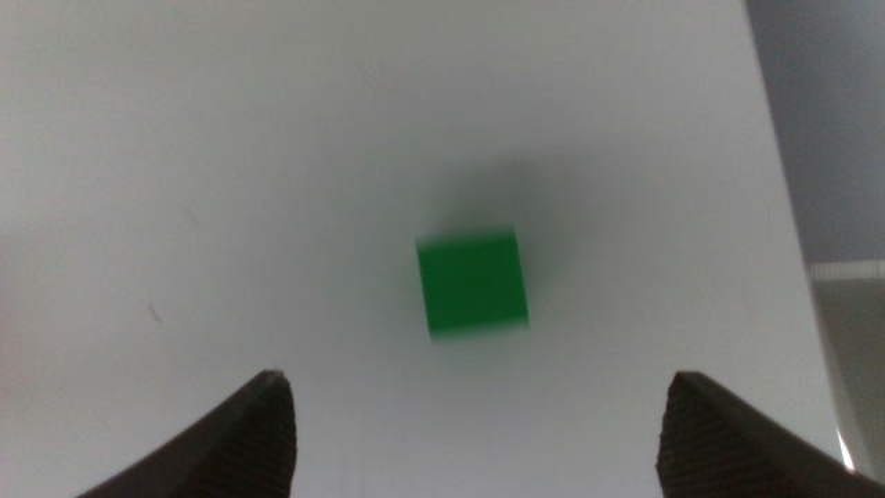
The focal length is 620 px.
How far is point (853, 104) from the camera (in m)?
0.490
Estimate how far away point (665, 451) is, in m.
0.113
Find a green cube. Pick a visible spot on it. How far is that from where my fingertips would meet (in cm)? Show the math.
Where the fingertips would meet: pixel (471, 420), depth ≈ 11.9 cm
Green cube: pixel (472, 284), depth ≈ 29.6 cm
Ahead = object depth - fingertip depth = 29.6 - 11.9 = 17.7 cm
Right of the fingertips ≈ 1.1 cm
Down from the fingertips ≈ -1.7 cm
Distance = sqrt(ahead^2 + right^2 + down^2) = sqrt(17.7^2 + 1.1^2 + (-1.7)^2) = 17.8 cm
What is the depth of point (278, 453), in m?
0.109
